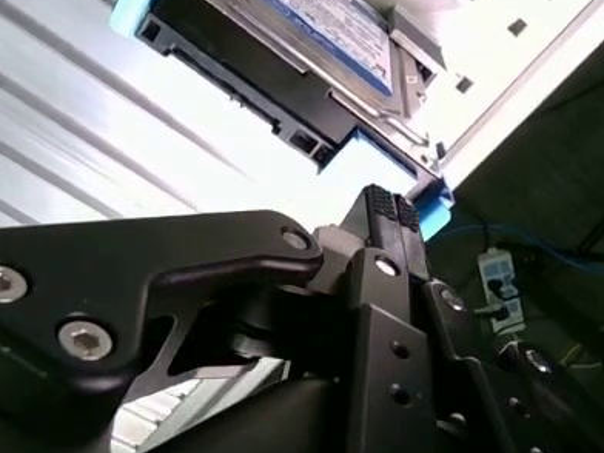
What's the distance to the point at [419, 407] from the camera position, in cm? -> 8.2 centimeters
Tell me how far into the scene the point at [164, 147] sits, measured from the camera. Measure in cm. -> 37.3 centimeters
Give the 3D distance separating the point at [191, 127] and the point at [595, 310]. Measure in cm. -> 130.0 centimeters
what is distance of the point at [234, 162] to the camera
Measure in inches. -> 14.7 inches
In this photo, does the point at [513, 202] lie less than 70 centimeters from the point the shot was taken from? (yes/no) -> no
